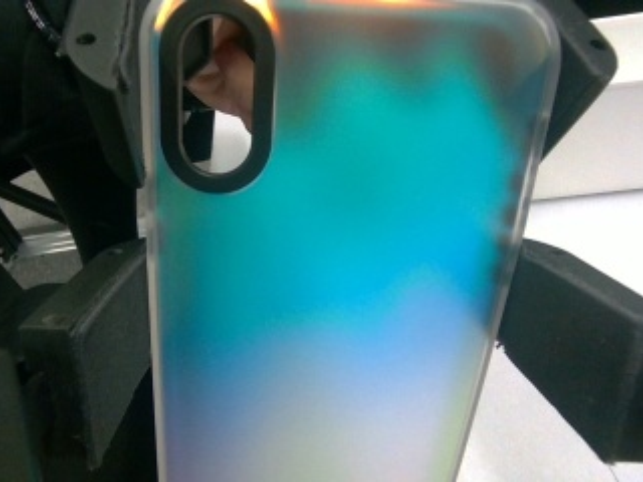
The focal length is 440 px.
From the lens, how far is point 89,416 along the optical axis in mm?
61

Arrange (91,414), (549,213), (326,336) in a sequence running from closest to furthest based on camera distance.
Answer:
1. (91,414)
2. (326,336)
3. (549,213)

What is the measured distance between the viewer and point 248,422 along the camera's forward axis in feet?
0.28

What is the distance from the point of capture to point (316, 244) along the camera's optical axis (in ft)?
0.25

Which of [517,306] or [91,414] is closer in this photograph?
[91,414]

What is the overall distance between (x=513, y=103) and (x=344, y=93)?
0.03m

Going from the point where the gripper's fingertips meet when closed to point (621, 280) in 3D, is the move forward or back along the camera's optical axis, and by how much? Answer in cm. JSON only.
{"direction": "forward", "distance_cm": 17.3}

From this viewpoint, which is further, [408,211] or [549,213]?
[549,213]

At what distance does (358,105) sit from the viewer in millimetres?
71

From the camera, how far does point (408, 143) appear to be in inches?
2.89

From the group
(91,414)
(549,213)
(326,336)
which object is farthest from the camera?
(549,213)

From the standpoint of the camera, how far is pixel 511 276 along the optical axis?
84 millimetres

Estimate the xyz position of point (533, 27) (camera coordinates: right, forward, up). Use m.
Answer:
(0.034, 0.073, 0.035)

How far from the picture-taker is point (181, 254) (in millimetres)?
75

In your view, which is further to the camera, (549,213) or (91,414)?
(549,213)

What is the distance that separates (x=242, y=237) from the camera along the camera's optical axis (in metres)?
0.07

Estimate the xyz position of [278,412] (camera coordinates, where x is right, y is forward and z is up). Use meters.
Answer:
(-0.009, 0.086, -0.034)

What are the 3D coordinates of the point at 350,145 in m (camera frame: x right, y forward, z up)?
(0.005, 0.072, 0.016)

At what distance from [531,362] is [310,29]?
7.1cm

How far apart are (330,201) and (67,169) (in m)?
0.43

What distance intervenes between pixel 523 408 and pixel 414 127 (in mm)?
208

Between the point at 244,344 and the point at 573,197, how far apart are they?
34.1 centimetres

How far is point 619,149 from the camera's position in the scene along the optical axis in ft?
1.16

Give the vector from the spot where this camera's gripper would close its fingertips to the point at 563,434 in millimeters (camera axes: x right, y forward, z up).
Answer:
(117, 108, -88)

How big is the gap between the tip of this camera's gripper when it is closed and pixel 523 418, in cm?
17.3

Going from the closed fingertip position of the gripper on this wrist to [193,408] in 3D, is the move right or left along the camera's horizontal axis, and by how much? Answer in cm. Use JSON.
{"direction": "left", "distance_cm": 2.5}

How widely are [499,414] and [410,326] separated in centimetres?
17.8
